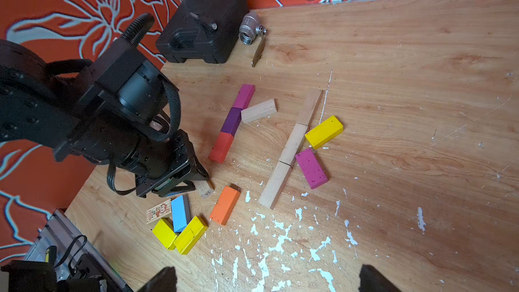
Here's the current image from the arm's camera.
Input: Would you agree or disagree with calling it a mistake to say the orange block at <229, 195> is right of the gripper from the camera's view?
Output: Agree.
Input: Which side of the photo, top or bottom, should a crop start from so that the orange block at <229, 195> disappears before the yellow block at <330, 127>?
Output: Bottom.
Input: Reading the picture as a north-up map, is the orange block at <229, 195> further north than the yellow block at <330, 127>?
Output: No.
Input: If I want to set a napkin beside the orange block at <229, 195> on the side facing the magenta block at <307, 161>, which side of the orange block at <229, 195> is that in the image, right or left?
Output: Right.
